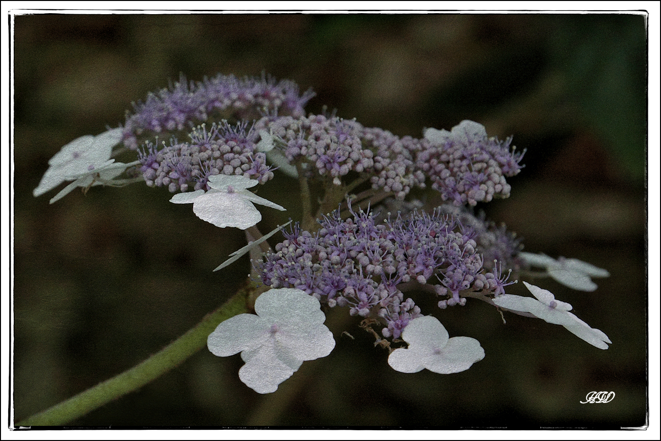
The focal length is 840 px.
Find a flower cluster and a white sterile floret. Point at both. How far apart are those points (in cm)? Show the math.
Flower cluster: pixel (339, 245), depth ≈ 19.4 cm
White sterile floret: pixel (274, 338), depth ≈ 19.5 cm
Difference across the image ≈ 2.7 cm
Depth difference = 19.5 - 19.4 = 0.1 cm
Distance = sqrt(difference across the image^2 + depth difference^2) = sqrt(2.7^2 + 0.1^2) = 2.7 cm
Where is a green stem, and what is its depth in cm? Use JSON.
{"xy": [139, 369], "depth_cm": 22.4}
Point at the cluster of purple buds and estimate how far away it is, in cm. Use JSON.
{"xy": [400, 157], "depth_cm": 21.9}
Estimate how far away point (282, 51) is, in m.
0.269
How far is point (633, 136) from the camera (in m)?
0.250
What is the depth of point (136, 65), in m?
0.265
